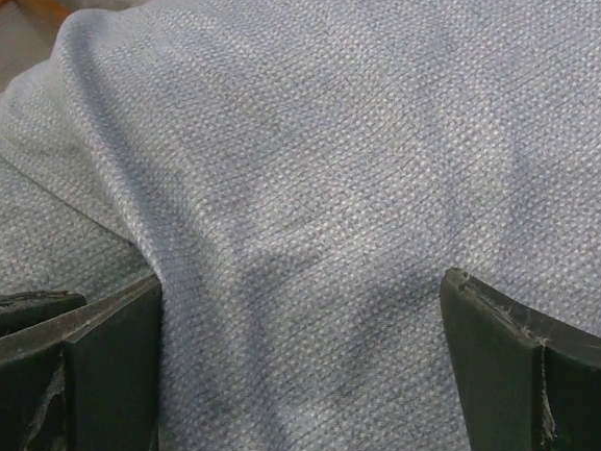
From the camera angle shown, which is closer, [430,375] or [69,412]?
[69,412]

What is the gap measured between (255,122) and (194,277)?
0.192ft

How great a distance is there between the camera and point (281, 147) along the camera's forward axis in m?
0.160

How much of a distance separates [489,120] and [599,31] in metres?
0.059

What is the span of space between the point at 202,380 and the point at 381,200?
79mm

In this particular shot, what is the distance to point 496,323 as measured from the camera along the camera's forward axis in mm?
95

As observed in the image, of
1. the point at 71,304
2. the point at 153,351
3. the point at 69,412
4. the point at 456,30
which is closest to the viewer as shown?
the point at 69,412

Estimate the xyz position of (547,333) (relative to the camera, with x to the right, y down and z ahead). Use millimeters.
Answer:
(47, 21, 83)

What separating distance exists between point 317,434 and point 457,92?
12.6 centimetres

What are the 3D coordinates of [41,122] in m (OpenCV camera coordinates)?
(-0.095, -0.038, 0.171)

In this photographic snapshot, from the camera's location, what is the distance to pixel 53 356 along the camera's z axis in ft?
0.267

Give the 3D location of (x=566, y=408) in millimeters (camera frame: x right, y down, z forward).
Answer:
(41, 28, 67)

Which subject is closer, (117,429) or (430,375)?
(117,429)

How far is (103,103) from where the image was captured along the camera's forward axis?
0.546 feet

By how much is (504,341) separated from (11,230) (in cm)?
15.9

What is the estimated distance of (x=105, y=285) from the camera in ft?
0.519

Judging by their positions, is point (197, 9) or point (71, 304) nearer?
point (71, 304)

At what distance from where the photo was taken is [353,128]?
0.161 meters

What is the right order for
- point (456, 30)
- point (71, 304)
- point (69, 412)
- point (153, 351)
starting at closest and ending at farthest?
point (69, 412), point (153, 351), point (71, 304), point (456, 30)

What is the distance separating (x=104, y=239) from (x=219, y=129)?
0.054 meters

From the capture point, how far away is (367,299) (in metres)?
0.142

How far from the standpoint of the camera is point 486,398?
0.336ft

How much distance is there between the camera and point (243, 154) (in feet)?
0.519
